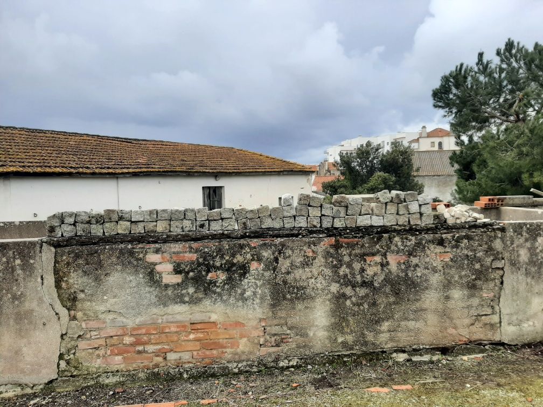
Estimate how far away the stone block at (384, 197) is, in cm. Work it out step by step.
Endpoints: (375, 196), (391, 196)
Actual span ≈ 17.5 cm
Apparent span = 391 - 375 = 16 px
Focal length ≈ 340 px
Distance = focal length × actual span / apparent span = 340 × 17.5 / 16 = 371.9 cm
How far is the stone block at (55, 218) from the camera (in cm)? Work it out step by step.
Endpoints: (46, 220), (62, 220)
Actual span ≈ 15.9 cm
Apparent span = 62 - 46 = 16 px
Distance = focal length × actual span / apparent span = 340 × 15.9 / 16 = 337.9 cm
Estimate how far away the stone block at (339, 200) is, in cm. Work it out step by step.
Endpoints: (332, 200), (348, 200)
Actual span ≈ 17.5 cm
Apparent span = 348 - 332 = 16 px
Distance = focal length × actual span / apparent span = 340 × 17.5 / 16 = 371.9 cm
